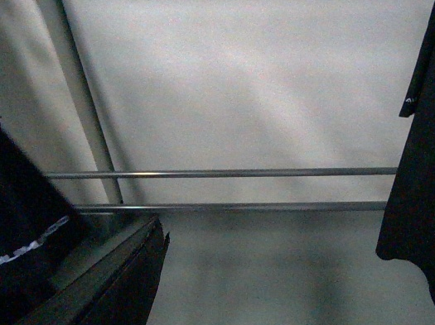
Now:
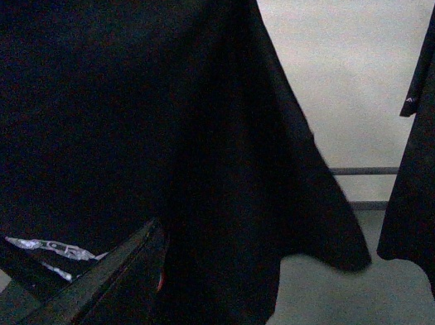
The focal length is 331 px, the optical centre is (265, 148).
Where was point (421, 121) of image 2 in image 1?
[420, 122]
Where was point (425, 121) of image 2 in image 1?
[424, 122]
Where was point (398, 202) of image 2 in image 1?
[396, 202]
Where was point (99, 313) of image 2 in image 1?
on the gripper
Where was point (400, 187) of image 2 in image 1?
[399, 187]
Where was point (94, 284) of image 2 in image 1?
on the gripper
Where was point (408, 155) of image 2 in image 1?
[407, 155]
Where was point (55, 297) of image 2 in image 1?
on the gripper
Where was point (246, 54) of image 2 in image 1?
moved
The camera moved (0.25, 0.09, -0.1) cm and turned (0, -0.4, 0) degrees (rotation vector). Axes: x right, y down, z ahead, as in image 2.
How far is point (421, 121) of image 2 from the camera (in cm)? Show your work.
Same point in image 1: (420, 122)
Lens distortion: small
Without the rotation = (420, 122) rotated by (0, 0.4, 0) degrees = (423, 122)
Shift in x = 423 − 421 = 2 px, too small to triangulate
Estimated depth ≈ 72.4 cm
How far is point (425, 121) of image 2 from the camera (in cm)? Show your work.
Same point in image 1: (424, 122)
Lens distortion: small
Without the rotation = (424, 122) rotated by (0, 0.4, 0) degrees = (427, 122)
Shift in x = 427 − 425 = 2 px, too small to triangulate
Estimated depth ≈ 71.7 cm
